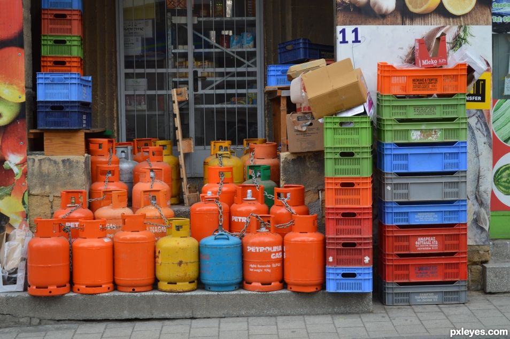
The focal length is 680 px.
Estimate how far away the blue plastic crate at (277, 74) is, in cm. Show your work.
Edge pixels: (266, 80), (290, 80)
Physical size ~ 31.8 cm
Size in the image = 290 - 266 = 24 px
Depth = focal length * physical size / size in the image = 680 * 31.8 / 24 = 901.0 cm
